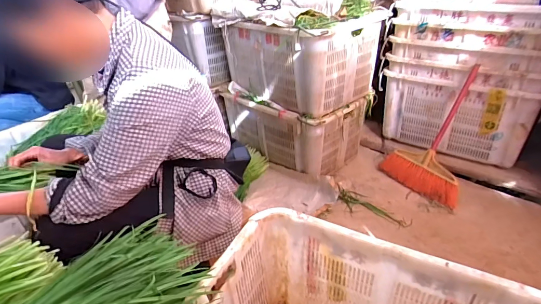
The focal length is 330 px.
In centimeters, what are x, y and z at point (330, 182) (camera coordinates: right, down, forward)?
(24.7, 12.5, 135.7)

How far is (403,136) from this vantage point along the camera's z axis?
5.275 feet

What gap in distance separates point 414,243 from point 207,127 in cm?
85.0

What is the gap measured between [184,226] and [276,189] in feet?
2.242

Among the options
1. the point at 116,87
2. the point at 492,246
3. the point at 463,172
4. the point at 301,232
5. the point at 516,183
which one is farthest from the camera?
the point at 463,172

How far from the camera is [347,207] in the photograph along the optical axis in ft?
4.425

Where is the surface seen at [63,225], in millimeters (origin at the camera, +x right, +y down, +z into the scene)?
(-436, 155, 692)

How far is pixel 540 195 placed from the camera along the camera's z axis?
1.296m

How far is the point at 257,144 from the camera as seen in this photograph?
157.9 cm

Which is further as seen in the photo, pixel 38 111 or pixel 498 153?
pixel 38 111

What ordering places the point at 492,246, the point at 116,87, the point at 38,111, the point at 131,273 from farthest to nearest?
the point at 38,111 → the point at 492,246 → the point at 116,87 → the point at 131,273

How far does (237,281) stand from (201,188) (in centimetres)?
25.1

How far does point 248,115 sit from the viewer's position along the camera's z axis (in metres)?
1.553

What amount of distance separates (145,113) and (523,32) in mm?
1351

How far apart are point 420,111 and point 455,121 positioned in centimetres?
15.3

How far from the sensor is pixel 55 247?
677 millimetres

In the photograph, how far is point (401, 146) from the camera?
1.601 meters

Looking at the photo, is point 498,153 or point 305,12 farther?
point 498,153

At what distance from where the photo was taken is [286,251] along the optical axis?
887 millimetres

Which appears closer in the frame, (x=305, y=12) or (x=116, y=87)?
(x=116, y=87)

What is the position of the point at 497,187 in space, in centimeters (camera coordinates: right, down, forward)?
(98.9, 15.3, 143.8)

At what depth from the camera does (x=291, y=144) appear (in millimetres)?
1430

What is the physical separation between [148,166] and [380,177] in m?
1.094
